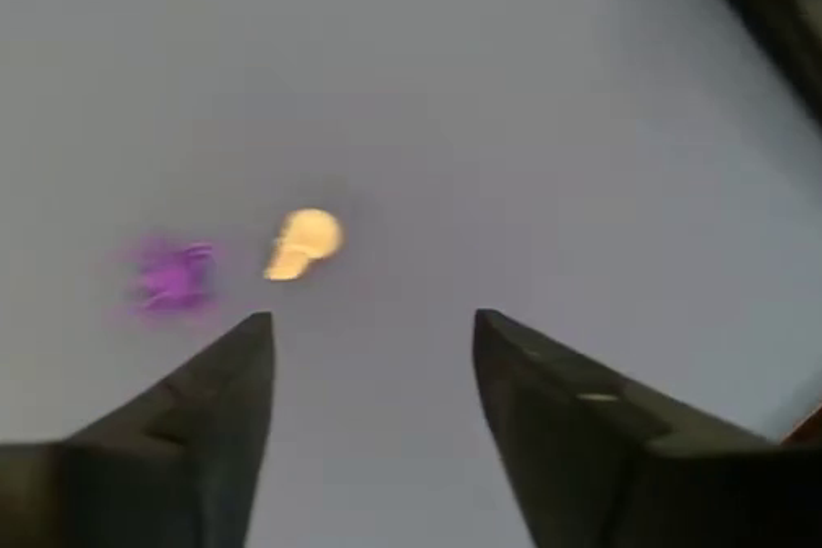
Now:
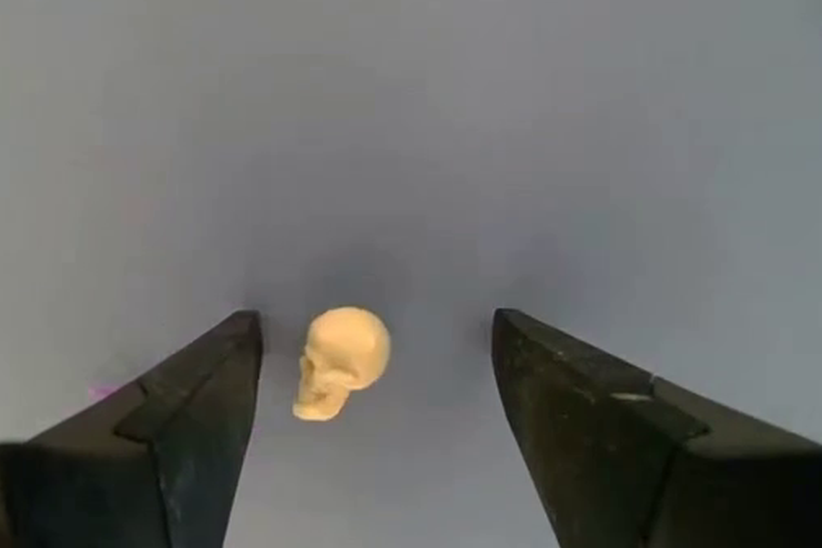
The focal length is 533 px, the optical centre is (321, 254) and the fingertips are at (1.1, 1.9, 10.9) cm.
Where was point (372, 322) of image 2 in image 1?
[331, 220]
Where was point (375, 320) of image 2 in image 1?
[333, 219]
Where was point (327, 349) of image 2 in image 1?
[295, 232]
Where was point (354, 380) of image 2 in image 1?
[314, 250]
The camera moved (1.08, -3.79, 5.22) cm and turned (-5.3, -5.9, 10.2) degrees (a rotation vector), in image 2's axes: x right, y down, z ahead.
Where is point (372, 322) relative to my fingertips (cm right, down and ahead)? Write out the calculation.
Same point in image 1: (331, 220)
Lens distortion: small
Corrected for the turn = (331, 220) rotated by (5.3, 5.9, -10.2) degrees = (376, 164)
Disparity in y = 164 − 322 = -158 px
Pixels from centre = 164 − 254 = -90 px
Depth = (focal length × move down − pixels from centre × move ahead) / disparity = (533 × (-3.79) − (-90) × 5.22) / (-158) = (-2020.07 − (-469.8)) / (-158) = -1550.27 / (-158) = 9.8 cm
Right of the camera = (x − centre x) × depth / focal length = (372 − 321) × 9.8 / 533 = 0.9 cm
Down from the camera = (y − centre y) × depth / focal length = (322 − 254) × 9.8 / 533 = 1.3 cm
From the fingertips = (right, down, depth) − fingertips = (0.9, 1.3, 9.8) − (1.1, 1.9, 10.9) = (-0.2, -0.6, -1.1) cm
Between the fingers? yes
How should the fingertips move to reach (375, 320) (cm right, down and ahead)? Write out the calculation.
Same point in image 1: (333, 219)
Lens distortion: small
Corrected for the turn = (333, 219) rotated by (5.3, 5.9, -10.2) degrees = (377, 162)
Disparity in y = 162 − 320 = -158 px
Pixels from centre = 162 − 254 = -92 px
Depth = (focal length × move down − pixels from centre × move ahead) / disparity = (533 × (-3.79) − (-92) × 5.22) / (-158) = (-2020.07 − (-480.24)) / (-158) = -1539.83 / (-158) = 9.7 cm
Right of the camera = (x − centre x) × depth / focal length = (375 − 321) × 9.7 / 533 = 1.0 cm
Down from the camera = (y − centre y) × depth / focal length = (320 − 254) × 9.7 / 533 = 1.2 cm
From the fingertips = (right, down, depth) − fingertips = (1.0, 1.2, 9.7) − (1.1, 1.9, 10.9) = (-0.1, -0.7, -1.2) cm
Between the fingers? maybe
